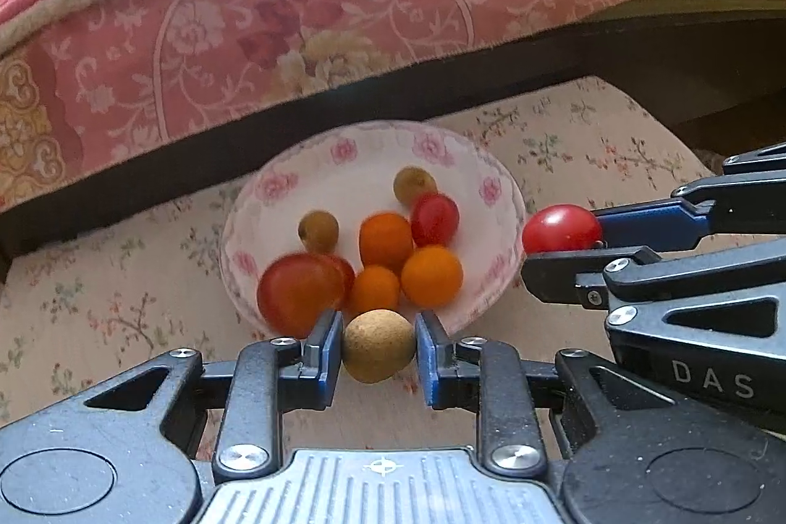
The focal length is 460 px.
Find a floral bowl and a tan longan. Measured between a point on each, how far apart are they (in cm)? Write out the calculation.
Floral bowl: pixel (498, 193), depth ~ 27.9 cm
Tan longan: pixel (378, 344), depth ~ 13.7 cm
Difference in the image plane ~ 9.0 cm
Depth difference = 27.9 - 13.7 = 14.2 cm
Total distance = sqrt(difference in the image plane**2 + depth difference**2) = sqrt(9.0**2 + 14.2**2) = 16.8 cm
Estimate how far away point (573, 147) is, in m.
0.336
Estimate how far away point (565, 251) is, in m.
0.154
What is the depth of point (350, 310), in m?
0.234
